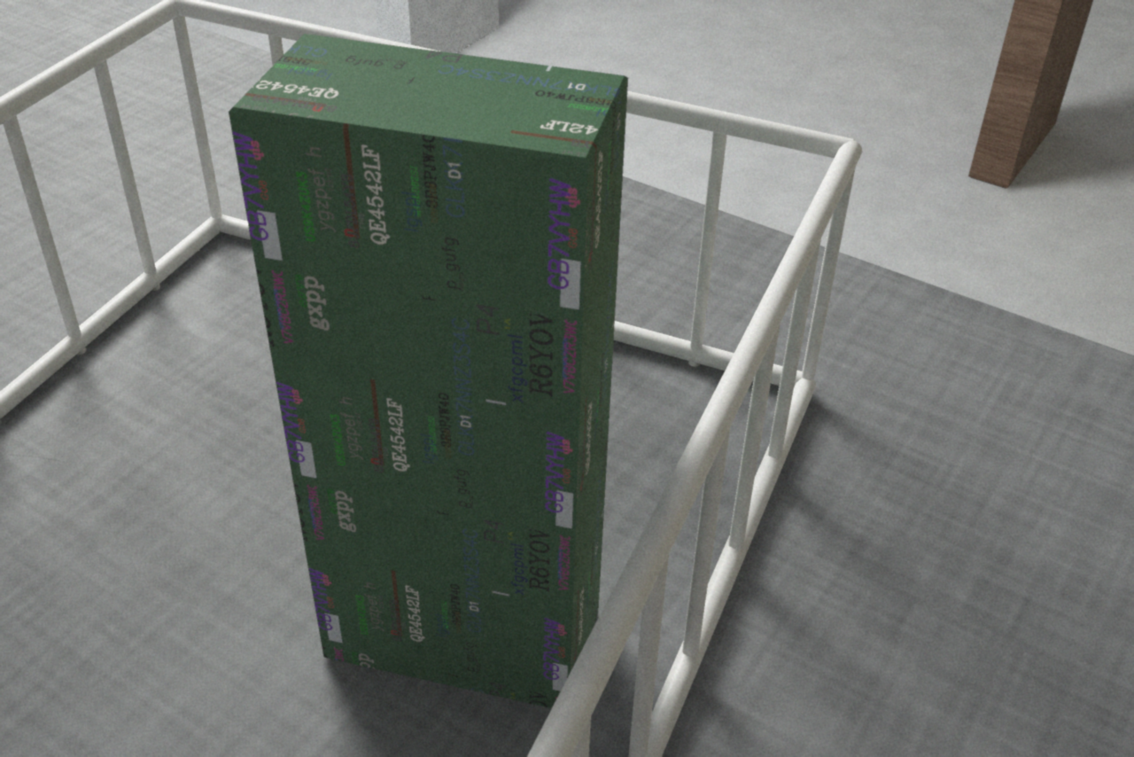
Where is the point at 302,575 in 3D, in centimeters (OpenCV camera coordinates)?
(-8.8, 6.6, 40.9)

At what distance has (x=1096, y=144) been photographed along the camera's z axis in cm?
200.3

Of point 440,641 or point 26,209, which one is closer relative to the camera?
point 440,641

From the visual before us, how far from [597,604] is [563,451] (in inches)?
4.21

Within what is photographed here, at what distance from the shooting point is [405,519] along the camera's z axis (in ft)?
1.088

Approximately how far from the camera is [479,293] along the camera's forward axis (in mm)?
276

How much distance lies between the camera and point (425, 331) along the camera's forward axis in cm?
28.7

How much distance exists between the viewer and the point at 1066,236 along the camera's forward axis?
179.2 centimetres

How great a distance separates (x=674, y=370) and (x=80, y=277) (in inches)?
10.31

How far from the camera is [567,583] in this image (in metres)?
0.332

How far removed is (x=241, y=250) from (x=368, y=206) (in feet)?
0.997

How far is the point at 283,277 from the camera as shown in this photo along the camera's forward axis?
28.8 cm

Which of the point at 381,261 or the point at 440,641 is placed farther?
the point at 440,641

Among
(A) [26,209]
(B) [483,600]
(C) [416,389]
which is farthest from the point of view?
(A) [26,209]

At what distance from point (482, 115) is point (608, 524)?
0.663 feet

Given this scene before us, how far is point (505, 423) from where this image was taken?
0.300 metres

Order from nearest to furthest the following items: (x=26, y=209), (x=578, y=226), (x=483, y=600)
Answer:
(x=578, y=226) < (x=483, y=600) < (x=26, y=209)

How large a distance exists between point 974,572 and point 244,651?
24.2 centimetres

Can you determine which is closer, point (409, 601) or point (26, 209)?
point (409, 601)

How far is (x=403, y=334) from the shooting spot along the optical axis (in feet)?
0.950

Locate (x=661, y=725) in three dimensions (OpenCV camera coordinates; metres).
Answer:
(0.027, 0.101, 0.357)

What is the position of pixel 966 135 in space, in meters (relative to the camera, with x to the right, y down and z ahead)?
(0.656, -0.400, 2.018)
